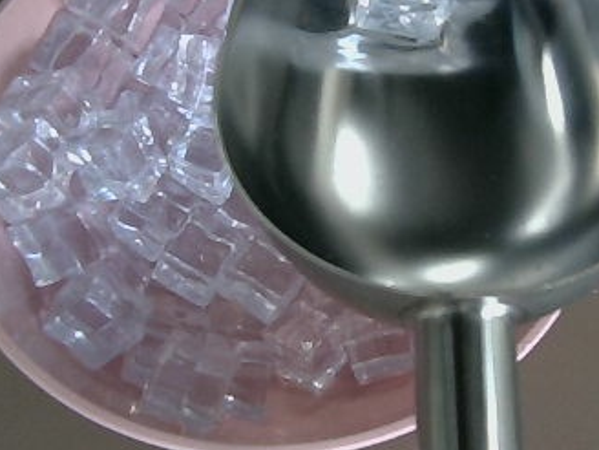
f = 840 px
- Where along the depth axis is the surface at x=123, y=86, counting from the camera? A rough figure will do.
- The camera is 11 inches from the surface at x=123, y=86.
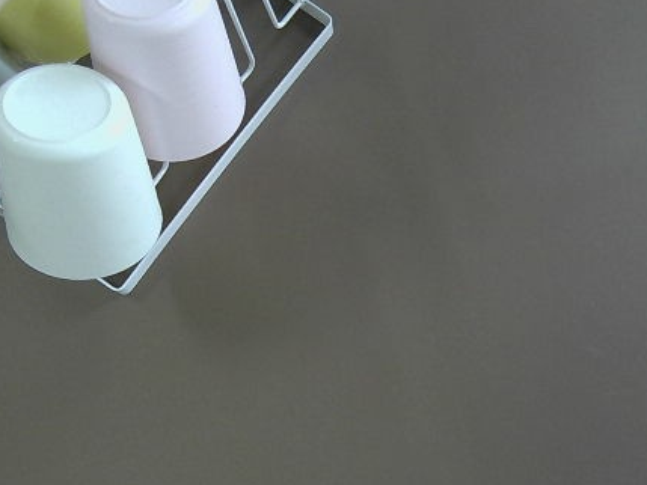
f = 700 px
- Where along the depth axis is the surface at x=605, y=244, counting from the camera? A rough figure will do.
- The camera is 18 inches from the surface at x=605, y=244.
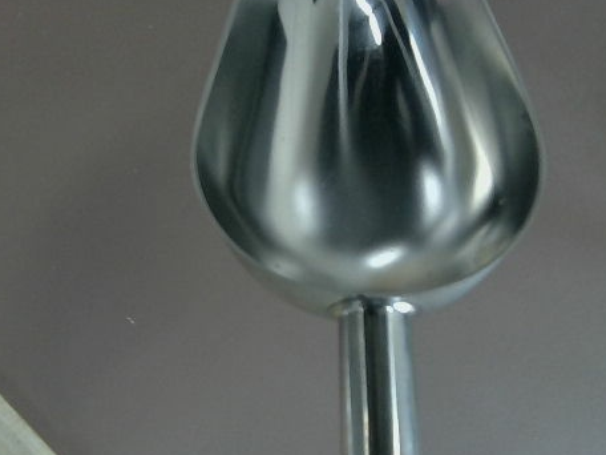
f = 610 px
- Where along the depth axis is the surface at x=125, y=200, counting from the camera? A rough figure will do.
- The camera is 16 inches from the surface at x=125, y=200.
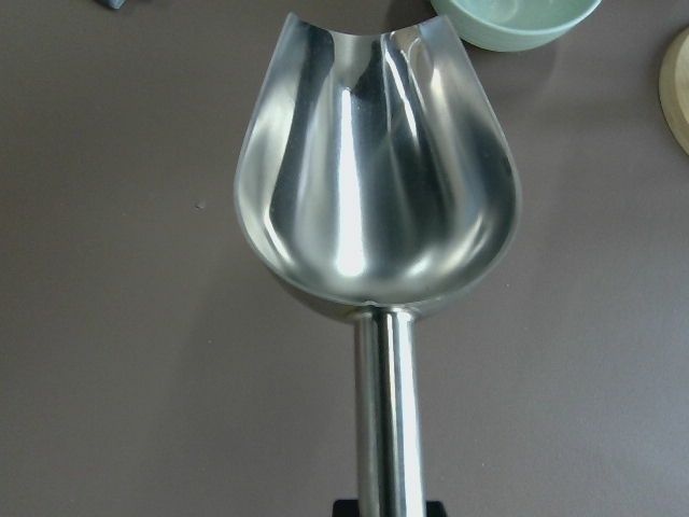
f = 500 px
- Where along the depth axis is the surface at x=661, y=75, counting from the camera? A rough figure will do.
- The camera is 15 inches from the surface at x=661, y=75.
